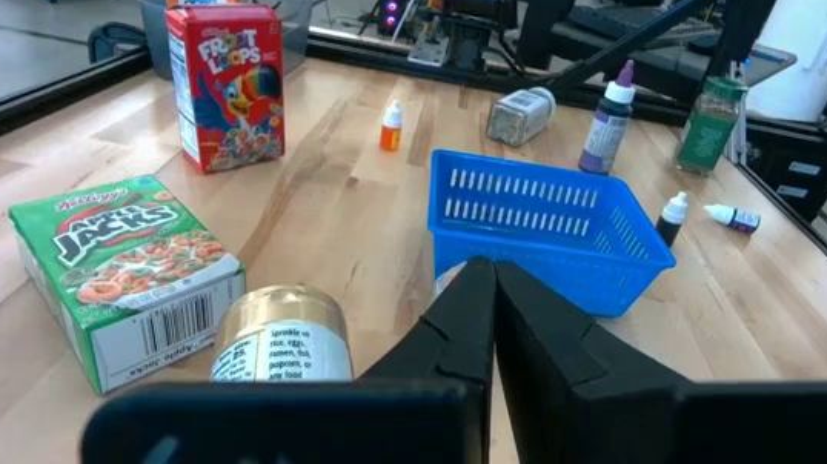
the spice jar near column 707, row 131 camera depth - 606mm.
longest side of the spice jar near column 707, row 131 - 120mm.
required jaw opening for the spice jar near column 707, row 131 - 50mm.
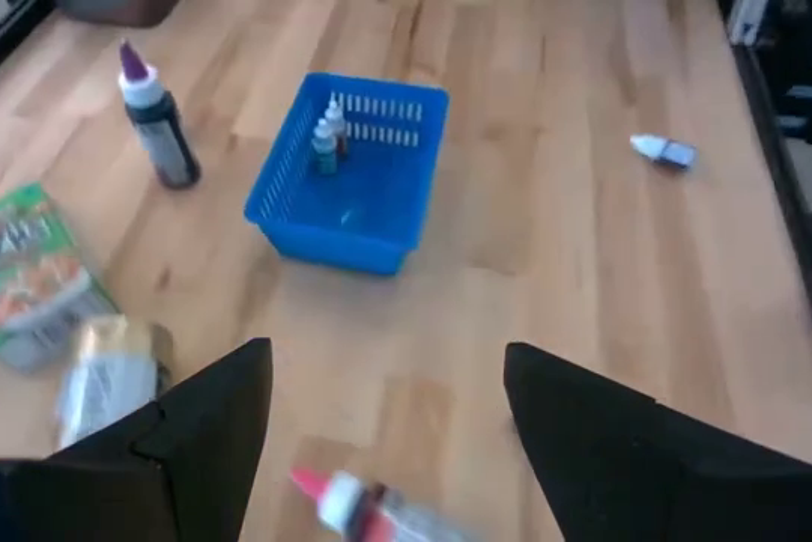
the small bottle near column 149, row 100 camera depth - 332mm.
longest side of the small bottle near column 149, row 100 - 113mm.
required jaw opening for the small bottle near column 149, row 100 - 32mm.
